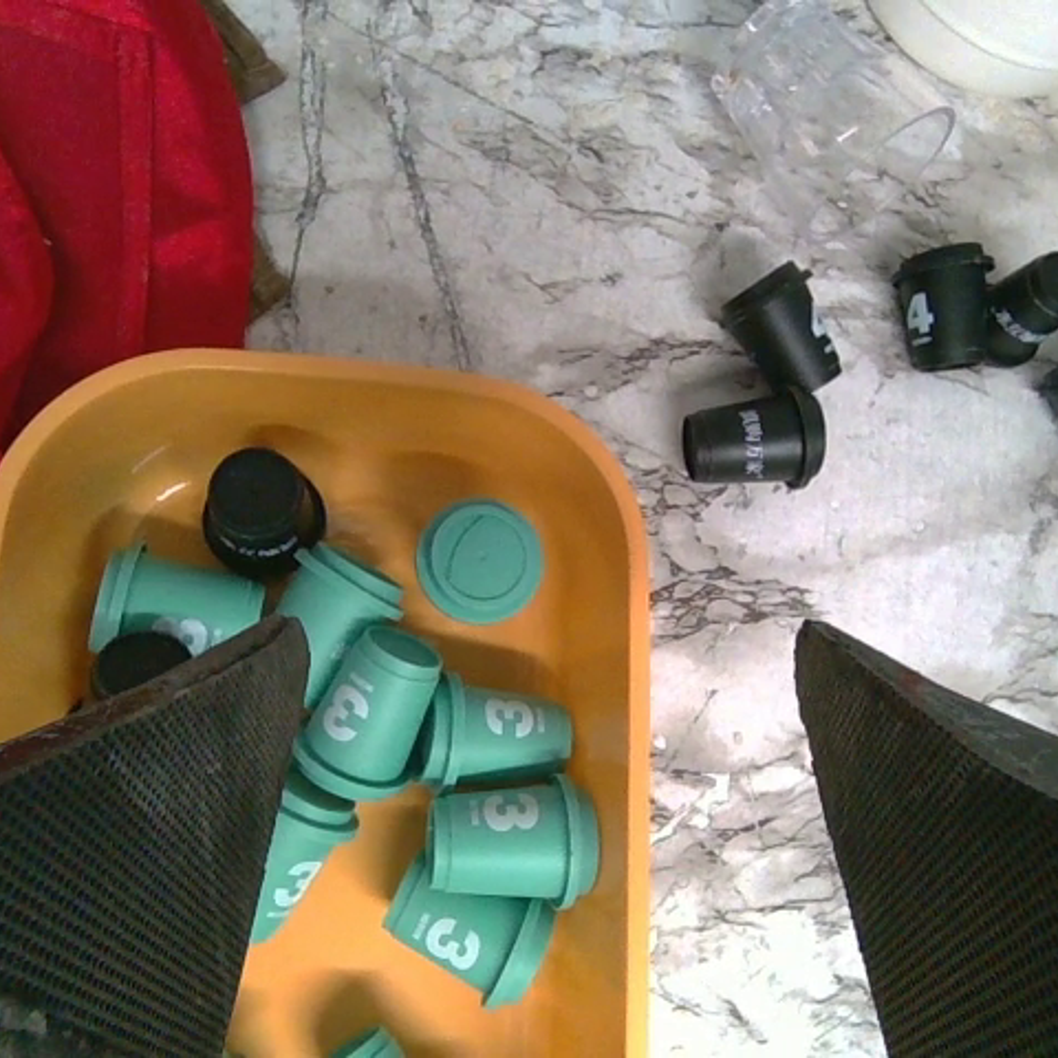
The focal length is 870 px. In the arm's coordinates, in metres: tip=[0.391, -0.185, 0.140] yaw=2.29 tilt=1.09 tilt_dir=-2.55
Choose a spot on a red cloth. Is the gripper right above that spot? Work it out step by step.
Red cloth: at (56, 203)
Going straight down, the gripper lands at: (451, 666)
Error right in the image ≈ -0.123 m
Error up in the image ≈ 0.138 m
Image right, in the arm's axes = (cos(yaw), sin(yaw)) = (cos(2.29), sin(2.29)) = (-0.659, 0.752)
Image up, in the arm's axes = (-sin(yaw), cos(yaw)) = (-0.752, -0.659)
Move = error right · image right + error up · image up = -0.123 · (-0.659, 0.752) + 0.138 · (-0.752, -0.659) = (-0.023, -0.183) m
New position = tip + move = (0.391, -0.185) + (-0.023, -0.183) = (0.368, -0.368) m
Length of the move = √((-0.023)² + (-0.183)²) = 0.184 m
Lined up (within 0.02 m)? 0.184 ≥ 0.02, so no
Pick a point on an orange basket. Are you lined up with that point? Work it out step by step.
Orange basket: at (109, 468)
Going straight down, the gripper lands at: (451, 666)
Error right in the image ≈ -0.096 m
Error up in the image ≈ 0.052 m
Image right, in the arm's axes = (cos(yaw), sin(yaw)) = (cos(2.29), sin(2.29)) = (-0.659, 0.752)
Image up, in the arm's axes = (-sin(yaw), cos(yaw)) = (-0.752, -0.659)
Move = error right · image right + error up · image up = -0.096 · (-0.659, 0.752) + 0.052 · (-0.752, -0.659) = (0.024, -0.106) m
New position = tip + move = (0.391, -0.185) + (0.024, -0.106) = (0.415, -0.291) m
Length of the move = √(0.024² + (-0.106)²) = 0.109 m
Lined up (within 0.02 m)? 0.109 ≥ 0.02, so no
